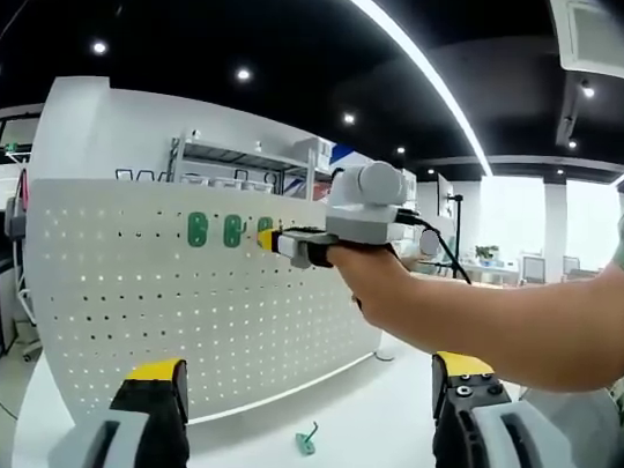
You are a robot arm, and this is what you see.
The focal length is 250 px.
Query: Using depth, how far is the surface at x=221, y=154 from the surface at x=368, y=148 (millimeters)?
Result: 3054 mm.
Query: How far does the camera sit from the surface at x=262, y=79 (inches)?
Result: 96.5 in.
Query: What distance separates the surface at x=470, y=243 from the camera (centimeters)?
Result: 480.3 cm.
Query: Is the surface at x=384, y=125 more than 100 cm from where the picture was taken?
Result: Yes.
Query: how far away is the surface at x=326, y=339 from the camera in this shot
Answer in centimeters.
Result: 46.4 cm.
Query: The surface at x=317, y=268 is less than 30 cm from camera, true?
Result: No.
